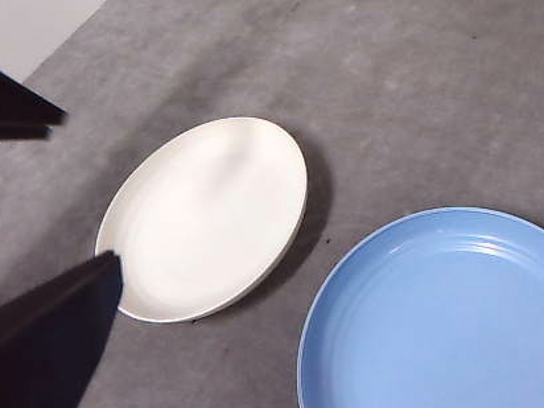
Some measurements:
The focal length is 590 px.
fingertip advance needed to reach the blue plate at 436,341	20.9 cm
fingertip advance needed to reach the white plate at 204,218	36.1 cm
wrist-cam gripper alignment to the blue plate at 436,341	right: 6.3 cm and down: 20.2 cm
the white plate at 204,218 horizontal offset from tool tip	left: 12.1 cm
